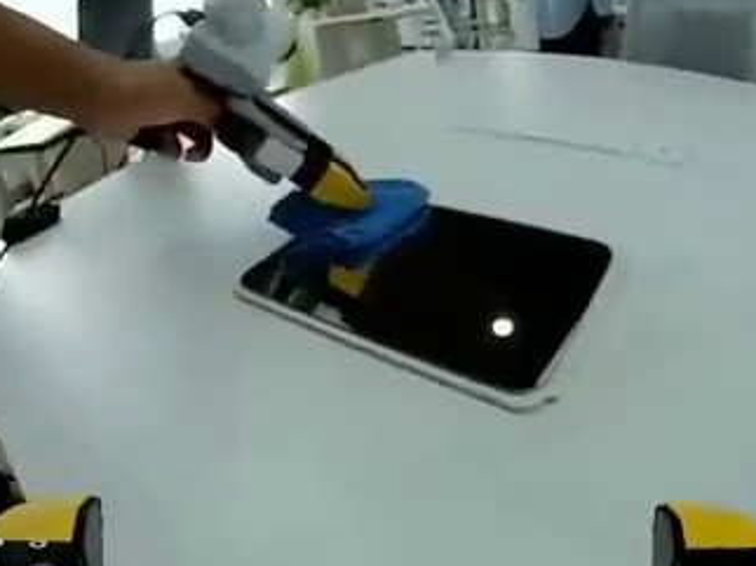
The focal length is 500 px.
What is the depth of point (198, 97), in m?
0.315
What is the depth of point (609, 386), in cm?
22.0
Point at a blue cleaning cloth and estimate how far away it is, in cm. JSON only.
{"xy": [329, 233], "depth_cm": 35.2}
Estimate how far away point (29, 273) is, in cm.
45.8
